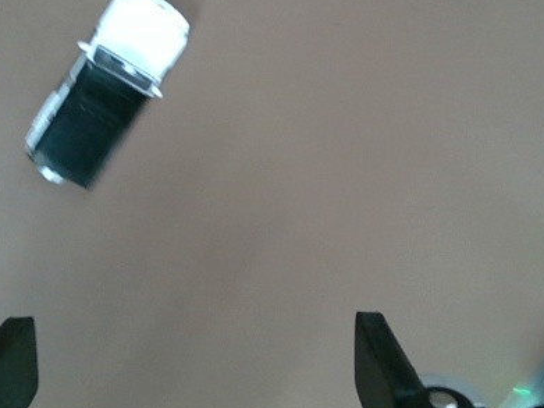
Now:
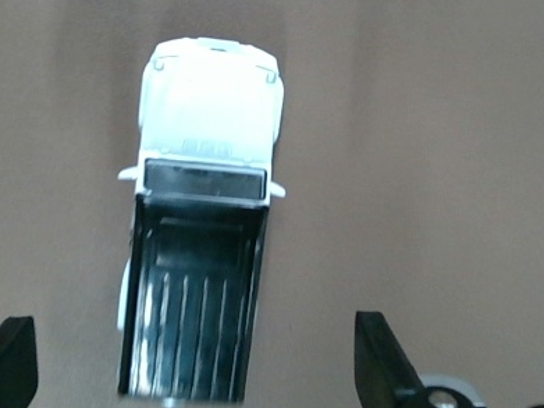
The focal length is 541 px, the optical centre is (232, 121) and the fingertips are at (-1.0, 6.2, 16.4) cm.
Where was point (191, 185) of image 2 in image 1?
[115, 68]
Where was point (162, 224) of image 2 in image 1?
[91, 80]
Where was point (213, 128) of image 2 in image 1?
[139, 46]
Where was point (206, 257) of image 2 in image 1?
[107, 108]
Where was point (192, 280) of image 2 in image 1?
[94, 116]
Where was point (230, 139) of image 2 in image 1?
[145, 55]
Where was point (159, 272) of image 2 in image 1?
[79, 103]
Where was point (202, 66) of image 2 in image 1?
[148, 10]
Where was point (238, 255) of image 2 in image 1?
[123, 114]
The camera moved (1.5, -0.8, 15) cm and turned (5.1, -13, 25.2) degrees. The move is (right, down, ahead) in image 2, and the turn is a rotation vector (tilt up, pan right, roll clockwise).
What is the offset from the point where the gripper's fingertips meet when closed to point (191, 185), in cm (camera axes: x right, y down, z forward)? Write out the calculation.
In image 1: (115, 68)
Lens distortion: small
With the camera's turn undone = (115, 68) rotated by (-5.1, 13, -25.2) degrees = (235, 143)
Parallax in x = 235 - 191 = 44 px
Pixels from centre = 235 - 232 = 3 px
Depth = (focal length * move right - pixels from centre * move ahead) / parallax = (541 * 1.5 - 3 * 15) / 44 = (811.5 - 45) / 44 = 766.5 / 44 = 17.4 cm
Right of the camera = (x - centre x) * depth / focal length = (191 - 232) * 17.4 / 541 = -1.3 cm
Down from the camera = (y - centre y) * depth / focal length = (185 - 121) * 17.4 / 541 = 2.1 cm
From the fingertips = (right, down, depth) - fingertips = (-1.3, 2.1, 17.4) - (-1.0, 6.2, 16.4) = (-0.3, -4.1, 1.0) cm
Between the fingers? no
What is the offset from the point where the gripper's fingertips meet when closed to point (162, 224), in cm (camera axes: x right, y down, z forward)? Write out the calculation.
In image 1: (91, 80)
Lens distortion: small
With the camera's turn undone = (91, 80) rotated by (-5.1, 13, -25.2) degrees = (219, 163)
Parallax in y = 163 - 224 = -61 px
Pixels from centre = 163 - 121 = 42 px
Depth = (focal length * move down - pixels from centre * move ahead) / parallax = (541 * (-0.8) - 42 * 15) / (-61) = (-432.8 - 630) / (-61) = -1062.8 / (-61) = 17.4 cm
Right of the camera = (x - centre x) * depth / focal length = (162 - 232) * 17.4 / 541 = -2.3 cm
Down from the camera = (y - centre y) * depth / focal length = (224 - 121) * 17.4 / 541 = 3.3 cm
From the fingertips = (right, down, depth) - fingertips = (-2.3, 3.3, 17.4) - (-1.0, 6.2, 16.4) = (-1.3, -2.9, 1.0) cm
Between the fingers? no
